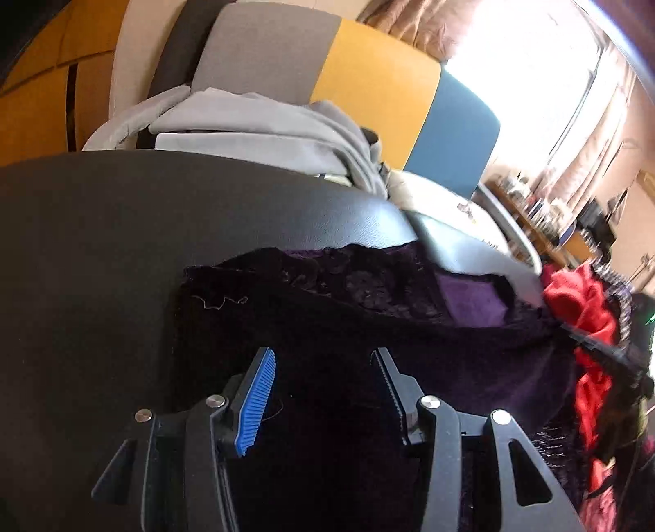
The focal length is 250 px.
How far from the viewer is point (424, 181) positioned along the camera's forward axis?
27.58 inches

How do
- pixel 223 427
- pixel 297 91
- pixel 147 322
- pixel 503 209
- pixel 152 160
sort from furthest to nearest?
pixel 503 209, pixel 297 91, pixel 152 160, pixel 147 322, pixel 223 427

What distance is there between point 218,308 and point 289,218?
0.388 ft

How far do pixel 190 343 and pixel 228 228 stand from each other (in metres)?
0.103

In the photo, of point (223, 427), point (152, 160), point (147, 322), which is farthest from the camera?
point (152, 160)

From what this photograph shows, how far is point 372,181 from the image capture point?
588 mm

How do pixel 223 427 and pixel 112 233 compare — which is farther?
pixel 112 233

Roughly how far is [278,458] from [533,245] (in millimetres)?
1393

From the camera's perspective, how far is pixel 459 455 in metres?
0.049

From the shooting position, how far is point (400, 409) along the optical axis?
74 millimetres

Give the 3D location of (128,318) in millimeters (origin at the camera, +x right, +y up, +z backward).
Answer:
(-115, -19, -119)

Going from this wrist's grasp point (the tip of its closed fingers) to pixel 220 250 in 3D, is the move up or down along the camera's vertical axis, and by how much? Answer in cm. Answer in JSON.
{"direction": "up", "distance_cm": 6.1}

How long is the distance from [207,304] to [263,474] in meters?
0.102

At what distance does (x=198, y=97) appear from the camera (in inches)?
16.85

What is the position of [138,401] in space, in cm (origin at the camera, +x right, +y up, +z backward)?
(-9.4, -6.0, -9.5)

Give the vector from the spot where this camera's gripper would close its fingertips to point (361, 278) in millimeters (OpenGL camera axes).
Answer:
(31, 40, -59)

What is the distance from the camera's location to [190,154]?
9.67 inches

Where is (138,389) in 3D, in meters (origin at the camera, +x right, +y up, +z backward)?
(-0.095, -0.054, -0.099)

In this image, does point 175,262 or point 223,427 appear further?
point 175,262

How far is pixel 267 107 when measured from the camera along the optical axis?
475 millimetres

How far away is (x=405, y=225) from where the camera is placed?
0.993ft

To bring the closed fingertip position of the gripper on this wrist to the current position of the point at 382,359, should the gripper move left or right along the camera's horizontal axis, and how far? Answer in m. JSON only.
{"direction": "right", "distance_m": 0.027}

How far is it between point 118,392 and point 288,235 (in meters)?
0.174

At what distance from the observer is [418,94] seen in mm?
601

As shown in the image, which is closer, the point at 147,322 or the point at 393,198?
the point at 147,322

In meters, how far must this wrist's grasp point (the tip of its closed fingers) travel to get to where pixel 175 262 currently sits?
0.115

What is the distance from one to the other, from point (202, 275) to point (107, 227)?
10.5 cm
